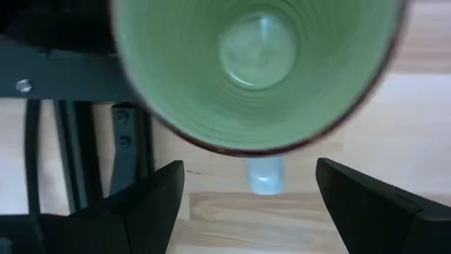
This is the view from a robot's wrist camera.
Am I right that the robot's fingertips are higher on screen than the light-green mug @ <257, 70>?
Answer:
No.
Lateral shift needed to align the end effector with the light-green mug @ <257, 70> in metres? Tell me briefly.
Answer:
My estimate is 0.011 m right.
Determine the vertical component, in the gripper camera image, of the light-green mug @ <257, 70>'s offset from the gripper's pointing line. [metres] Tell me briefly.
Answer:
Move 0.039 m up.
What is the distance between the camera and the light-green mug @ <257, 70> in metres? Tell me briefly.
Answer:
Looks like 0.165 m.
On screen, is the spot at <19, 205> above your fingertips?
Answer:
No.
